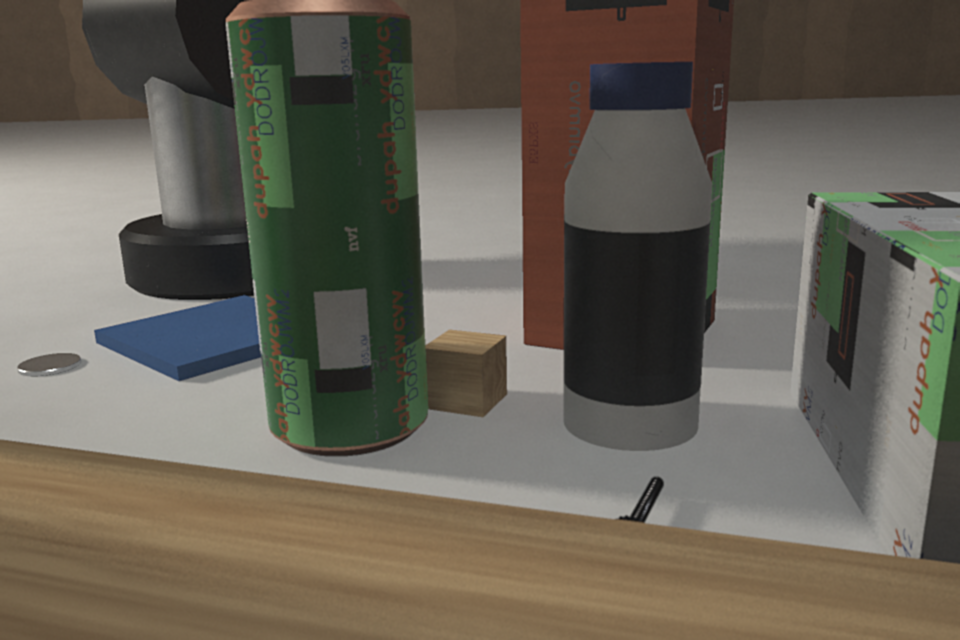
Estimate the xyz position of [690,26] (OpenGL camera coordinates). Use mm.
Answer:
(75, 104, -291)

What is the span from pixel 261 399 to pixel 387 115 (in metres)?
0.13

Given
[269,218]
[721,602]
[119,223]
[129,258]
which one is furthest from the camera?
[119,223]

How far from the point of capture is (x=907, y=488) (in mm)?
183

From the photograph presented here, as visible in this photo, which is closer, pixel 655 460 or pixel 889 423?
pixel 889 423

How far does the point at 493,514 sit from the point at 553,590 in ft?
0.10

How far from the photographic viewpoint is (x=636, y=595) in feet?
0.51

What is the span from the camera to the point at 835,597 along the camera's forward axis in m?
0.15

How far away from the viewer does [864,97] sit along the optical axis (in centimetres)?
327.4

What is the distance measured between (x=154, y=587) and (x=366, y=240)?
110mm

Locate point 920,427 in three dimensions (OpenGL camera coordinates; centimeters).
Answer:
(9.5, -2.3, -17.6)

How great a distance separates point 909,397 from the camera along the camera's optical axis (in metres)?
0.18

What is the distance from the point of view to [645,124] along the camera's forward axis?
0.765 ft

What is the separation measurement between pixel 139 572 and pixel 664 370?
15.3cm

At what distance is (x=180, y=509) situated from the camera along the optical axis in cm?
19.1

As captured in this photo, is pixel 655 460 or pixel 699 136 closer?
pixel 655 460

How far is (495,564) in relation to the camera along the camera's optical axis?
16.6cm
